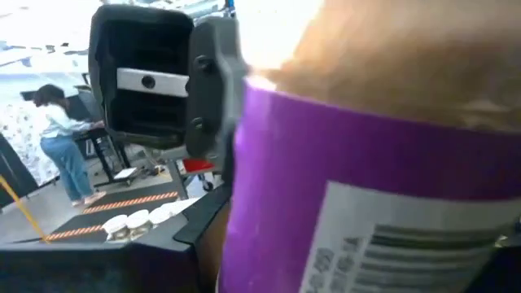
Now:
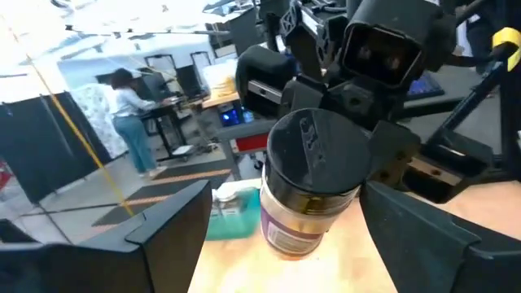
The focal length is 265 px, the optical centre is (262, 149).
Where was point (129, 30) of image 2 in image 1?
[65, 44]
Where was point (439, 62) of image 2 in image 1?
moved
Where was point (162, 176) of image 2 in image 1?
[100, 203]
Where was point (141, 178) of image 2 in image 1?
[73, 207]
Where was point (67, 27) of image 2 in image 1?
out of view
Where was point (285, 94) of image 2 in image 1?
[190, 77]
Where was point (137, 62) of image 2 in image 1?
[74, 78]
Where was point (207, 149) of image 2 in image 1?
[154, 172]
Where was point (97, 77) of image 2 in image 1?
[22, 94]
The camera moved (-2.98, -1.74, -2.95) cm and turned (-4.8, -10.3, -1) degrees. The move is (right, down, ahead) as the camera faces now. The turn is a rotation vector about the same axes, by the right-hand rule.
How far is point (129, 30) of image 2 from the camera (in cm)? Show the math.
In image 1: (65, 44)
Lens distortion: small
Corrected for the turn = (65, 44) rotated by (4.8, 10.3, 1) degrees = (127, 27)
Disparity in y = 27 - 30 = -3 px, too small to triangulate
Depth ≈ 477.9 cm
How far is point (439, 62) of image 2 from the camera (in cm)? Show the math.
In image 1: it moved, so can't triangulate
Depth ≈ 16.3 cm
